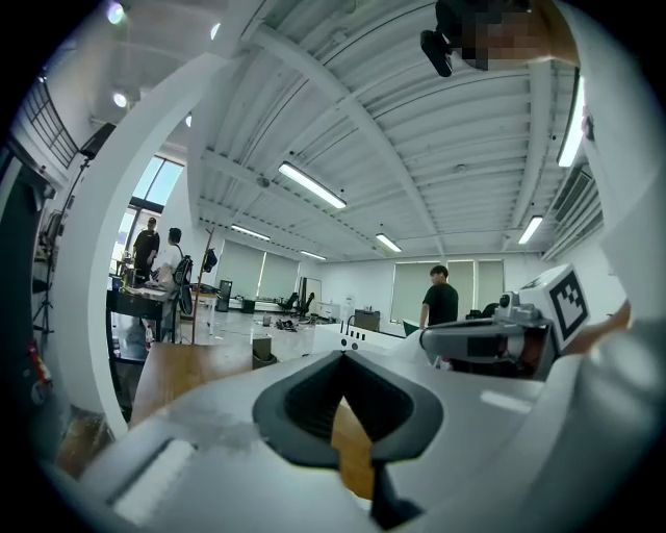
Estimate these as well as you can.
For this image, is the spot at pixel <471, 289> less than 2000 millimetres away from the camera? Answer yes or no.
no
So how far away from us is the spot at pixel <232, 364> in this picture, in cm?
55 centimetres
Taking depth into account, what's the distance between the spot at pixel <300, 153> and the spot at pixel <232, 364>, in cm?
231 centimetres
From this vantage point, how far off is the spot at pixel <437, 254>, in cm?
412 centimetres
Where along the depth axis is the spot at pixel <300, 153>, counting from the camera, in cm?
178 centimetres
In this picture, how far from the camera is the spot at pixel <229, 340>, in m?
2.29 metres
